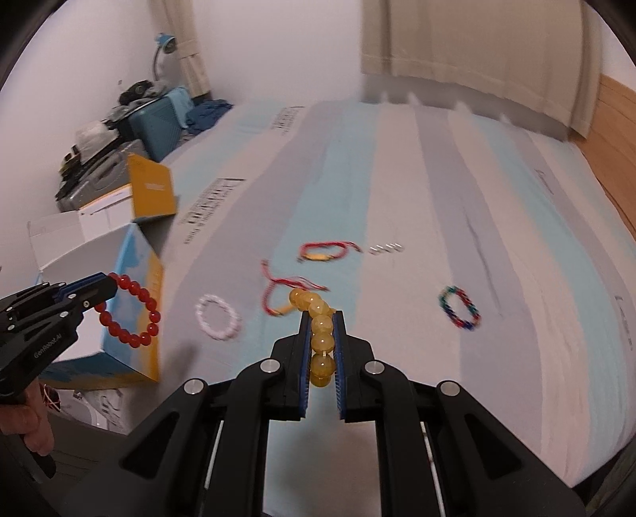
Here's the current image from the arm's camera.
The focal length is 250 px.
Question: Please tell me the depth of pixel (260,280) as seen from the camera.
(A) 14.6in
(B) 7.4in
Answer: A

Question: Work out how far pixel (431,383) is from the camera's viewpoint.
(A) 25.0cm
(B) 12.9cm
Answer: A

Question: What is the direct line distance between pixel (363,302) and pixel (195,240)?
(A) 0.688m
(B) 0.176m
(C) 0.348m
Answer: C

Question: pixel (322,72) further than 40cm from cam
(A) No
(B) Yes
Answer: B

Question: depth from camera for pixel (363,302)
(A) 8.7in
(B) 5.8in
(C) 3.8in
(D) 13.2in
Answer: D

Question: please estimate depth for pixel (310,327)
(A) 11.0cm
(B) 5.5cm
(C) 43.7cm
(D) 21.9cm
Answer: A

